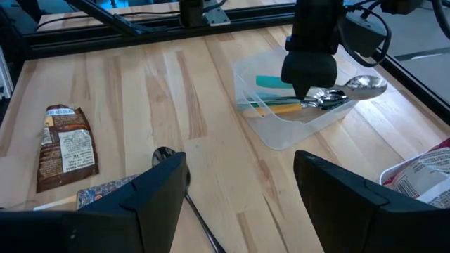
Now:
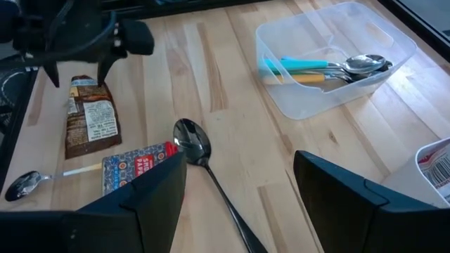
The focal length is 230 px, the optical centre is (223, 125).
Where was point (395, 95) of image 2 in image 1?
[362, 118]
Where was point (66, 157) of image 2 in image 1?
[37, 191]
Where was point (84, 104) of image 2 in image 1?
[60, 134]
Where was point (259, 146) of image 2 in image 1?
[238, 172]
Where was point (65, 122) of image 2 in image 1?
[37, 153]
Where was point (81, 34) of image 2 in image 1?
moved
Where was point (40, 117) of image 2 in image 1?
[10, 148]
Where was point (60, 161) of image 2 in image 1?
[30, 195]
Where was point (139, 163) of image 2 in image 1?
hidden
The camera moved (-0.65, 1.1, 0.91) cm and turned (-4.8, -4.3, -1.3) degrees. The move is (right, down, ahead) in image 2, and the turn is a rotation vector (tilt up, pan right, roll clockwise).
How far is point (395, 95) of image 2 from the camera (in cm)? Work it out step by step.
Match in image 1: (362, 118)
Lens distortion: small
Corrected for the turn = (362, 118) rotated by (4.8, 4.3, 1.3) degrees = (388, 101)
Disparity in x = 388 - 395 = -7 px, too small to triangulate
Depth by eye ~ 36.9 cm
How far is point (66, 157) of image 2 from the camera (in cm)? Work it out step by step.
Match in image 1: (37, 191)
Lens distortion: small
Corrected for the turn = (37, 191) rotated by (4.8, 4.3, 1.3) degrees = (66, 164)
Disparity in y = 164 - 157 = 7 px, too small to triangulate
Depth by eye ~ 31.4 cm
